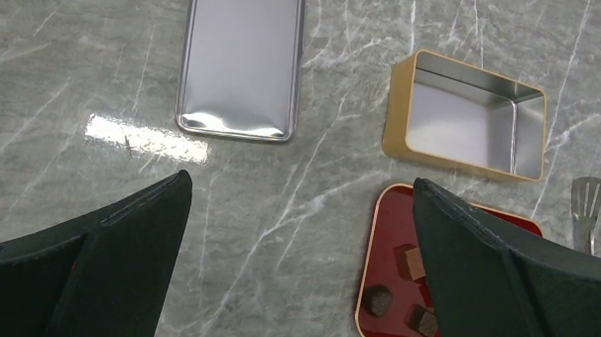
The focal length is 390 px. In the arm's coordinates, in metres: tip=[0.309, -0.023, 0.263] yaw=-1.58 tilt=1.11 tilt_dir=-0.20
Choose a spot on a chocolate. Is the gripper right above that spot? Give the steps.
Chocolate: at (378, 296)
Spot straight below the gripper: (222, 201)
Offset right in the picture ≈ 0.161 m
Offset up in the picture ≈ -0.095 m
Picture right, in the arm's axes = (cos(yaw), sin(yaw)) = (cos(-1.58), sin(-1.58)) = (-0.009, -1.000)
Picture up, in the arm's axes = (-sin(yaw), cos(yaw)) = (1.000, -0.009)
Move = offset right · picture right + offset up · picture up = 0.161 · (-0.009, -1.000) + (-0.095) · (1.000, -0.009) = (-0.096, -0.160) m
Goal = tip + move = (0.309, -0.023) + (-0.096, -0.160) = (0.213, -0.183) m
Distance to move = √((-0.096)² + (-0.160)²) = 0.187 m
Lined up (within 0.02 m)? 0.187 ≥ 0.02, so no
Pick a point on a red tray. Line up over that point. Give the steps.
Red tray: at (393, 230)
Spot straight below the gripper: (222, 201)
Offset right in the picture ≈ 0.187 m
Offset up in the picture ≈ -0.027 m
Picture right, in the arm's axes = (cos(yaw), sin(yaw)) = (cos(-1.58), sin(-1.58)) = (-0.009, -1.000)
Picture up, in the arm's axes = (-sin(yaw), cos(yaw)) = (1.000, -0.009)
Move = offset right · picture right + offset up · picture up = 0.187 · (-0.009, -1.000) + (-0.027) · (1.000, -0.009) = (-0.029, -0.187) m
Goal = tip + move = (0.309, -0.023) + (-0.029, -0.187) = (0.280, -0.210) m
Distance to move = √((-0.029)² + (-0.187)²) = 0.189 m
Already lined up (within 0.02 m)? 0.189 ≥ 0.02, so no
